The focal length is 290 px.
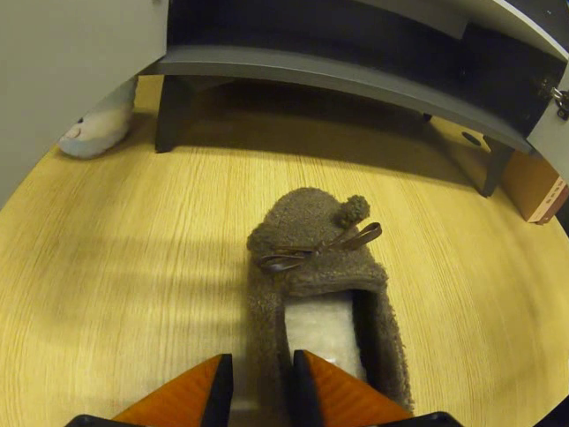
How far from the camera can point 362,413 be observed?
0.073m

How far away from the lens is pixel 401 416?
0.219 ft

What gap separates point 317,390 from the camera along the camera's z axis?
9.2cm

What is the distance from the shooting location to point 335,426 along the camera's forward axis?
0.066 metres
